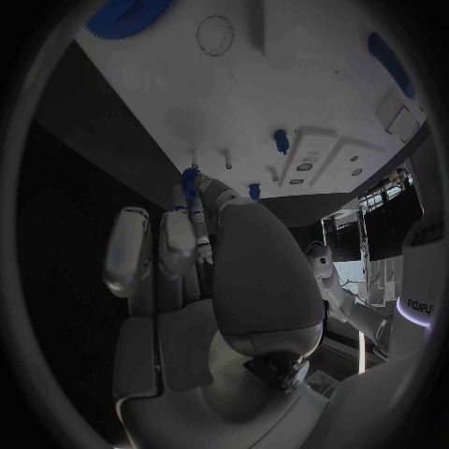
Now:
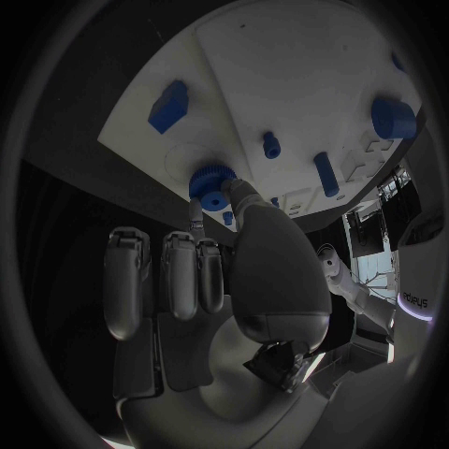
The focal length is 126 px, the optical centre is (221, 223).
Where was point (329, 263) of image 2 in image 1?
[323, 261]
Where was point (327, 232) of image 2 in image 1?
[305, 233]
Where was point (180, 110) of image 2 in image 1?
moved
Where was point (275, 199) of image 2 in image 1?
[283, 133]
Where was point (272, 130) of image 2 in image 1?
moved
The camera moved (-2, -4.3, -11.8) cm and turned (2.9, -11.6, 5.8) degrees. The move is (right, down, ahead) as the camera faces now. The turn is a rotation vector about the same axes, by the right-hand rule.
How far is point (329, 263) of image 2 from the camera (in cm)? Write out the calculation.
Match in image 1: (323, 261)
Lens distortion: too large to triangulate
Estimated depth ~ 34.1 cm
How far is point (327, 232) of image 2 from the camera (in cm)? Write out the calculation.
Match in image 1: (305, 233)
Lens distortion: too large to triangulate
Estimated depth ~ 115.0 cm
